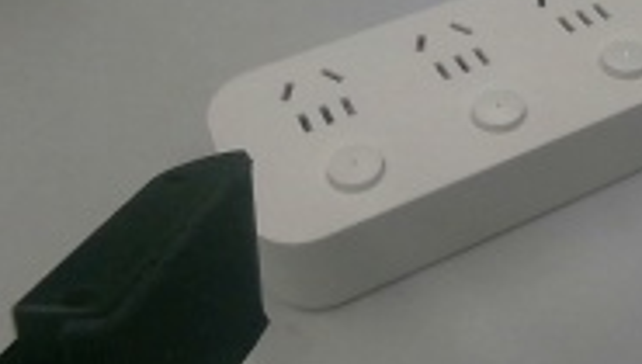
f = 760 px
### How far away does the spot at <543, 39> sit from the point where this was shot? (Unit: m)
0.216

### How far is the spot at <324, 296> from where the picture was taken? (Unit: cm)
20.4

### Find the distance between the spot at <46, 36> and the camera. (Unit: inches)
12.2

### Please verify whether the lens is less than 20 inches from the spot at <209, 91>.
Yep.

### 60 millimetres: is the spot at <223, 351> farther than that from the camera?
Yep.

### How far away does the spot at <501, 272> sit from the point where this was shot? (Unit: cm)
20.6

